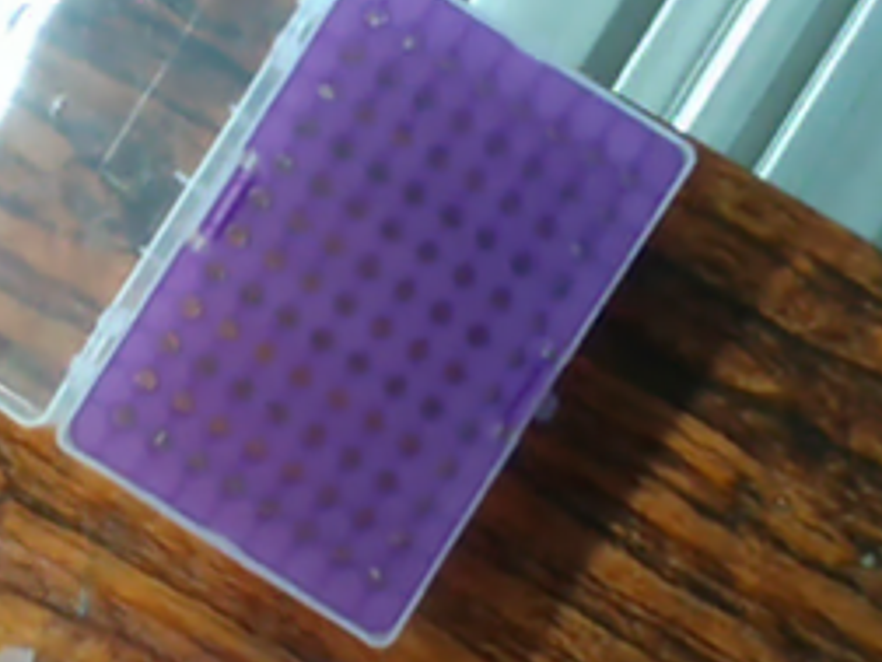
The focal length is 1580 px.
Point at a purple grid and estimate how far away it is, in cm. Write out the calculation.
Pixel: (320, 387)
Edges: (225, 541), (528, 58)
Span in pixels = sqrt((528 - 225)^2 + (541 - 58)^2) = 570 px
Actual span: about 11.8 cm
Depth = focal length * actual span / span in pixels = 1580 * 11.8 / 570 = 32.7 cm
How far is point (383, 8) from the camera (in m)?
0.33
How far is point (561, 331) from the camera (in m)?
0.33
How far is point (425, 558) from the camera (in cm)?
32.7
